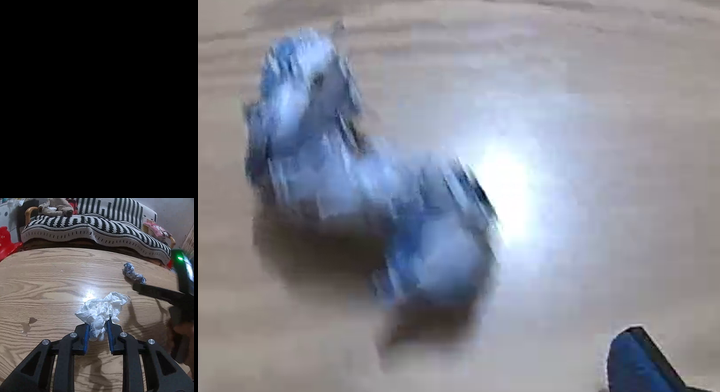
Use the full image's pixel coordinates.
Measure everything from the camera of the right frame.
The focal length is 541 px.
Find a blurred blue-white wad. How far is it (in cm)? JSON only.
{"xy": [363, 188], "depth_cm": 11.7}
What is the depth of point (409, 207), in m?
0.12
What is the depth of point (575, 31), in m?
0.17
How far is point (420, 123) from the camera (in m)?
0.15
